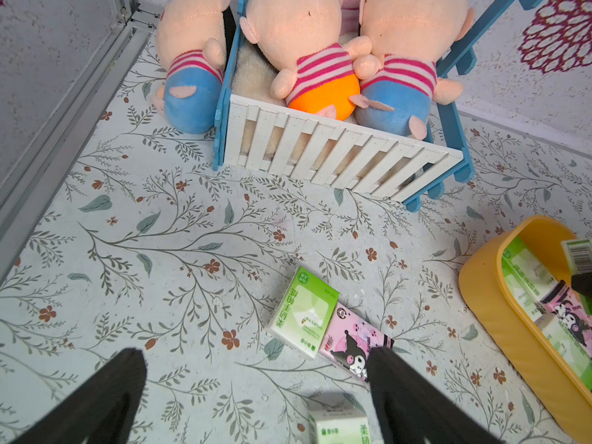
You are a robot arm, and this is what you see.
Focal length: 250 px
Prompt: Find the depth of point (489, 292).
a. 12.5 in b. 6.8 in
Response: a

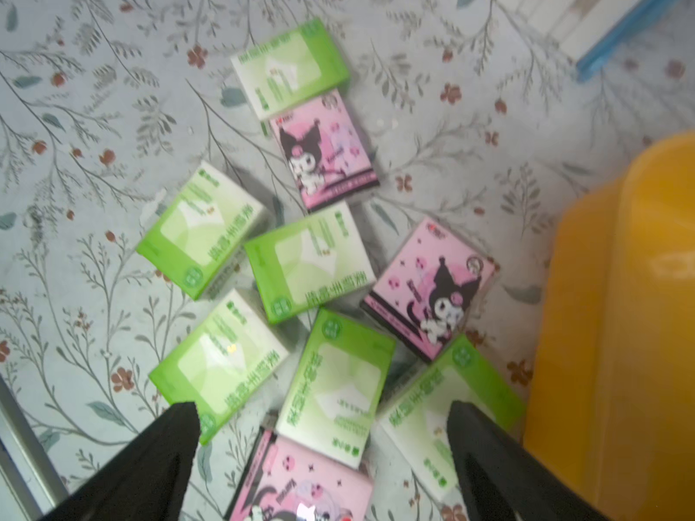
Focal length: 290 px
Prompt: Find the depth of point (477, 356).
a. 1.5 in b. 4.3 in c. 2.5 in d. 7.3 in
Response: d

